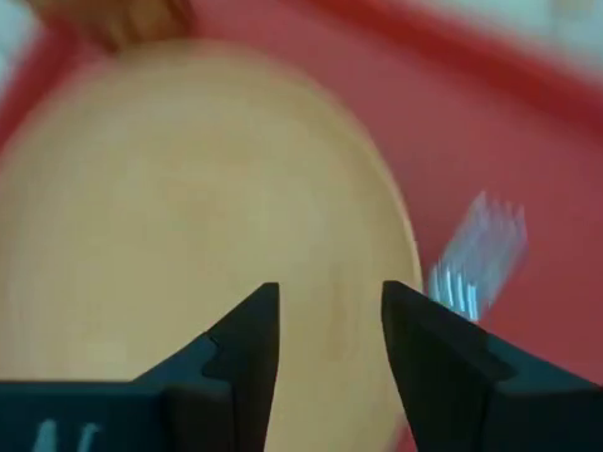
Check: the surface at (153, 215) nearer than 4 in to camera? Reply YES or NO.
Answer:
NO.
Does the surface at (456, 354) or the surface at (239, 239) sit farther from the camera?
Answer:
surface at (239, 239)
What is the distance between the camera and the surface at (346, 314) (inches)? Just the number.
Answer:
7.9
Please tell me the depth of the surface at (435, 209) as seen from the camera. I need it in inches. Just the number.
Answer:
7.9
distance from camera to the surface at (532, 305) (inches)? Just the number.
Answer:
7.4
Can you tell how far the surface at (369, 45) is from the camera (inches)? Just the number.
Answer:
8.4
